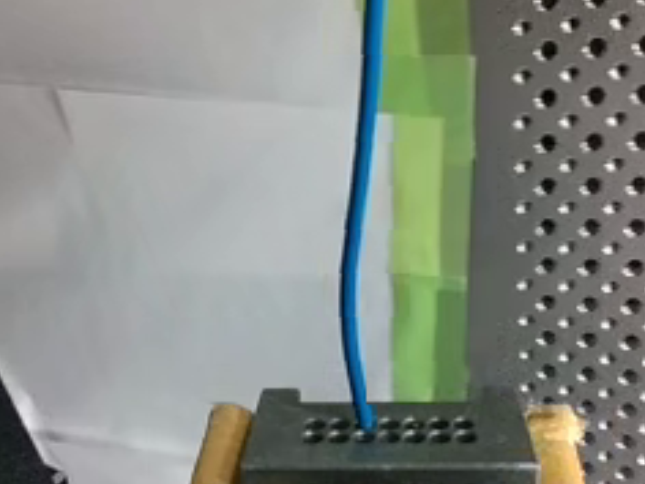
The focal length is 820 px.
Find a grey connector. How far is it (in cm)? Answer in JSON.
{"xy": [386, 452], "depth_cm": 11.6}
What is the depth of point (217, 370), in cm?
50.4
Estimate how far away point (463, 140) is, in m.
0.380
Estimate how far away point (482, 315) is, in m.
0.419
